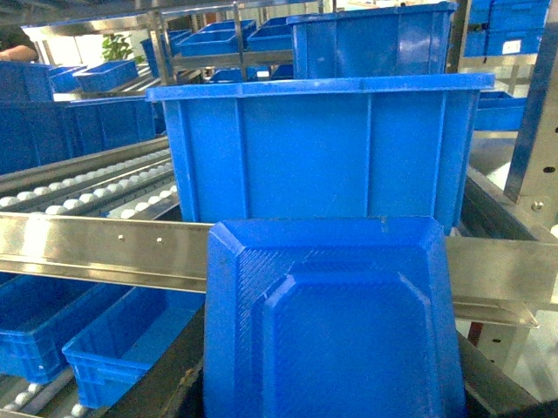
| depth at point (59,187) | 783 millimetres. |
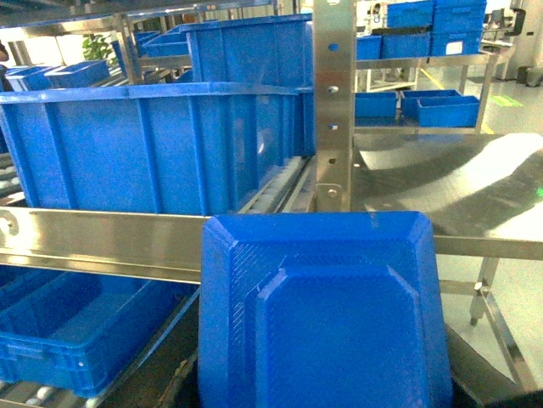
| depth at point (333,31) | 409 millimetres. |
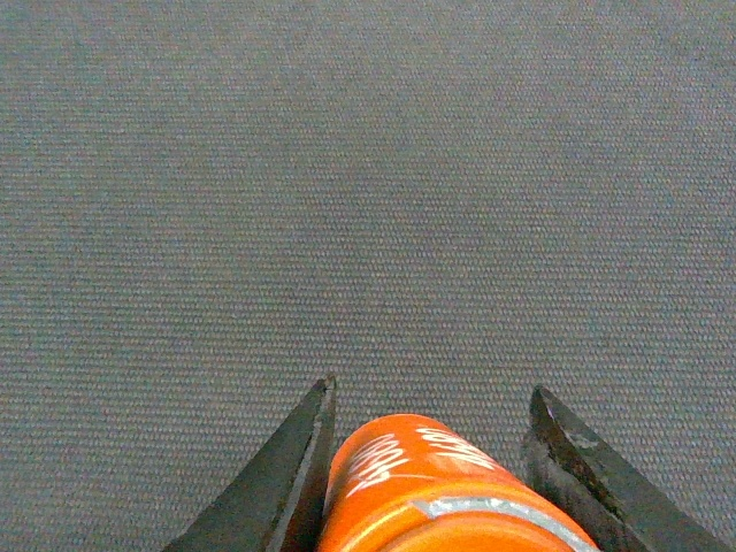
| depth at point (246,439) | 137 millimetres. |
